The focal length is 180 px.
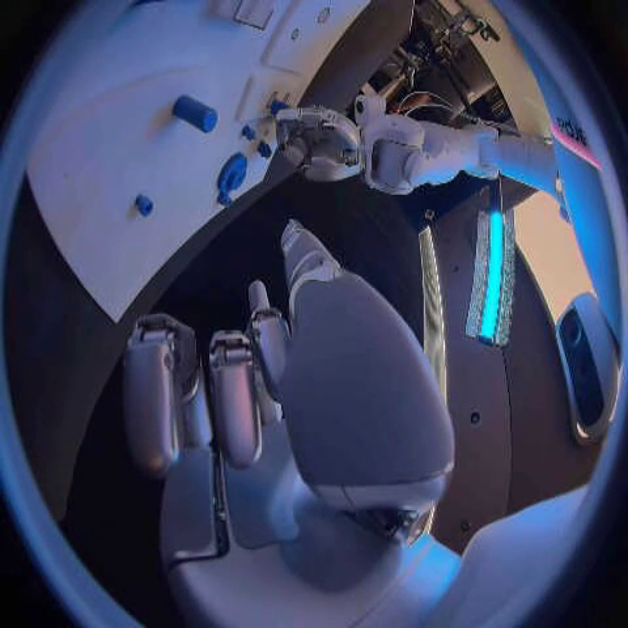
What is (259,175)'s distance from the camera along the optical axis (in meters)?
0.356

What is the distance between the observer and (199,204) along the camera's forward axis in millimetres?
218

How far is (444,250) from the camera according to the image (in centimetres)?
186.2

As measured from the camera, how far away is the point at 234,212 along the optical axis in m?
0.400

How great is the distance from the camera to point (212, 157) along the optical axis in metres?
0.174

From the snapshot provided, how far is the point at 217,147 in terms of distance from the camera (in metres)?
0.168

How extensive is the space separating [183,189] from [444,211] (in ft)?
10.682

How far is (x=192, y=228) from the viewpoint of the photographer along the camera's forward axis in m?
0.241

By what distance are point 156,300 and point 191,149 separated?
232 mm

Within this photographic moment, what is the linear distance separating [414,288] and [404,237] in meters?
0.587

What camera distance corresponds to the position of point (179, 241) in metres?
0.225

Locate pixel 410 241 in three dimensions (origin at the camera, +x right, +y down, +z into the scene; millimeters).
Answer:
(1329, -768, 2018)

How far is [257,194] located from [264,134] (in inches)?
8.79

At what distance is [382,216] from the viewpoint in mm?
1700

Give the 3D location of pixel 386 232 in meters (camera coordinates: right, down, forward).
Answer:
(0.803, -0.681, 1.647)

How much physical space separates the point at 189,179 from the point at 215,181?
0.062 m

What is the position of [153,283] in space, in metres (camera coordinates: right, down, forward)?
(-0.258, -0.041, 0.223)
